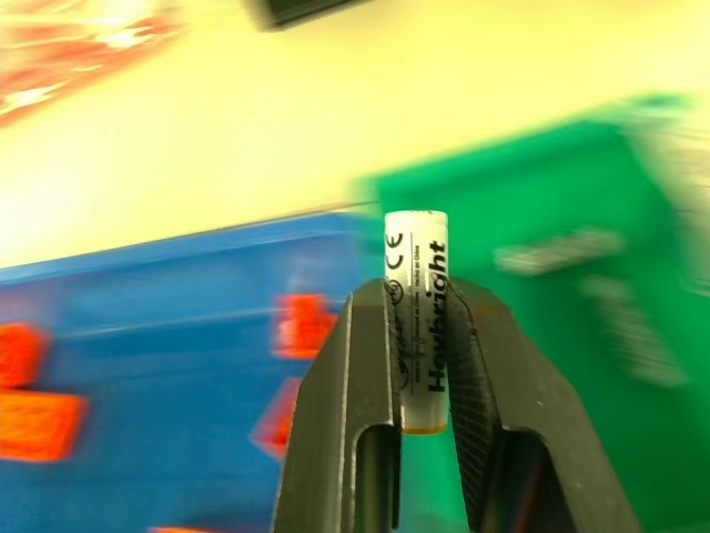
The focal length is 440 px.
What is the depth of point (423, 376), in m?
0.09
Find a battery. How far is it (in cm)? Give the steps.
Pixel: (416, 322)
Endpoints: (417, 211), (417, 433)
Size in the image = 433 - 211 = 222 px
True size ≈ 4.6 cm
Depth = focal length * true size / size in the image = 440 * 4.6 / 222 = 9.1 cm
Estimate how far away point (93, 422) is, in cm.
22.1
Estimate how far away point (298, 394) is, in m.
0.07
